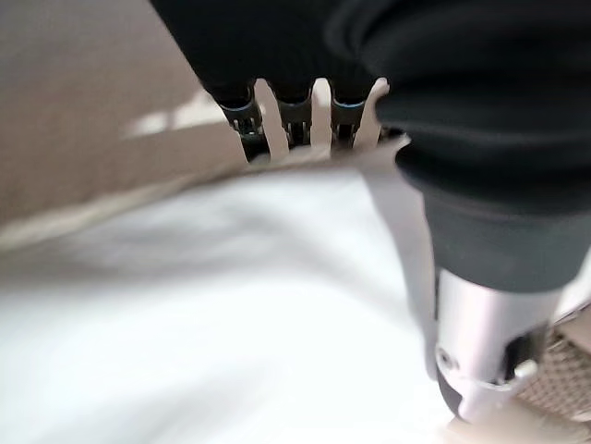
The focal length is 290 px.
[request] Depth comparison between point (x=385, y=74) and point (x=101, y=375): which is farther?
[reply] point (x=101, y=375)
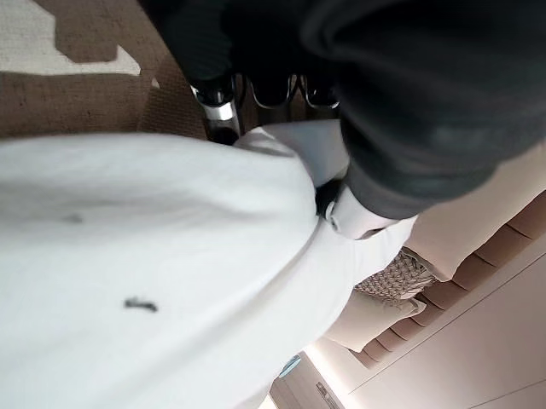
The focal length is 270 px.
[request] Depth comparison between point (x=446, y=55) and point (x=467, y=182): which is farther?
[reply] point (x=467, y=182)
